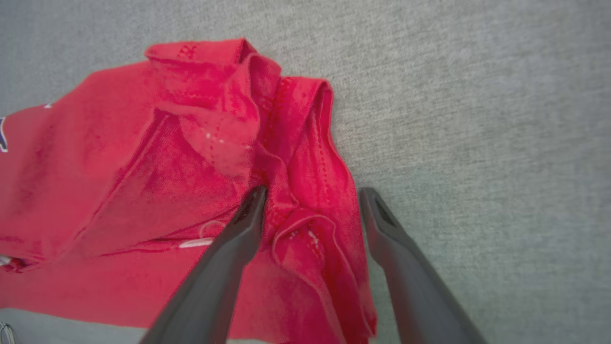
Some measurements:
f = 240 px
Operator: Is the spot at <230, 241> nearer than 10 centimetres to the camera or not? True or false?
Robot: true
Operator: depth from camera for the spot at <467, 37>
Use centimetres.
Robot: 8.3 centimetres, roughly.
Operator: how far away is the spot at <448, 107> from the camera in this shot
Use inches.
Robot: The depth is 3.4 inches.
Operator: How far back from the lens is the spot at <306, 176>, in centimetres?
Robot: I'd estimate 9.9 centimetres.
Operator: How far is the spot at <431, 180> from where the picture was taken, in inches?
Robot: Around 3.5 inches.
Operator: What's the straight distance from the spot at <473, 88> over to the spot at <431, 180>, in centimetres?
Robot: The distance is about 3.7 centimetres.
